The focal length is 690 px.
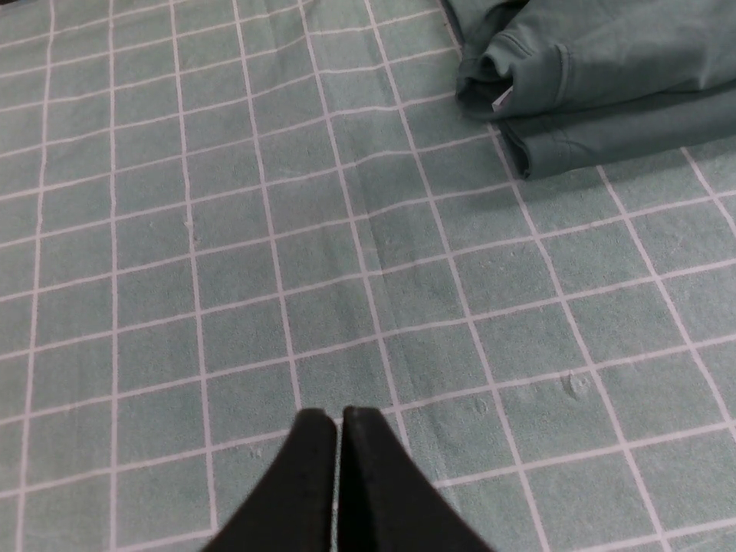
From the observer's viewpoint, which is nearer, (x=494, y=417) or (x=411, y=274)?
(x=494, y=417)

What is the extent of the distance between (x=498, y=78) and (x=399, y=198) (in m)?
0.093

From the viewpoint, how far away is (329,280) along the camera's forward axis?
1.261 ft

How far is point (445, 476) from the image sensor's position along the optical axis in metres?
0.322

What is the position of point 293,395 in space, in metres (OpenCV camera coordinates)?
(-0.038, 0.061, 0.351)

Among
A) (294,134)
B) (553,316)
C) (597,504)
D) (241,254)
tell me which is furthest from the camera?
(294,134)

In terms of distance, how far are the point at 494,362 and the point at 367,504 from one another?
272mm

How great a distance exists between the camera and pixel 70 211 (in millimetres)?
431

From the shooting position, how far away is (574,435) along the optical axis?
1.074 ft

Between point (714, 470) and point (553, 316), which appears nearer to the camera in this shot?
point (714, 470)

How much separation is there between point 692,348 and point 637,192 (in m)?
0.096

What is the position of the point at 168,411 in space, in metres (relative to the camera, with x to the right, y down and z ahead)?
(-0.104, 0.070, 0.353)

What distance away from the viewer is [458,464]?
32.5 centimetres

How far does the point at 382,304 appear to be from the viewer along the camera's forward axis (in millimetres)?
373

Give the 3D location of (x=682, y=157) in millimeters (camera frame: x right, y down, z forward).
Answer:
(176, -66, 404)

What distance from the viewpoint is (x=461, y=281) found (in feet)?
1.231

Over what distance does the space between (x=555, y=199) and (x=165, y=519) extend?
26.7cm

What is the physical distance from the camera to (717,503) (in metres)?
0.307

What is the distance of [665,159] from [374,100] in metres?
0.176

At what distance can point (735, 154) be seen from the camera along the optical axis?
1.319ft

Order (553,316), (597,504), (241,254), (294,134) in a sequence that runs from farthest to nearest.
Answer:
(294,134) → (241,254) → (553,316) → (597,504)

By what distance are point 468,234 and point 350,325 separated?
8.4 cm

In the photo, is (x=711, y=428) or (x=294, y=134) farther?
(x=294, y=134)
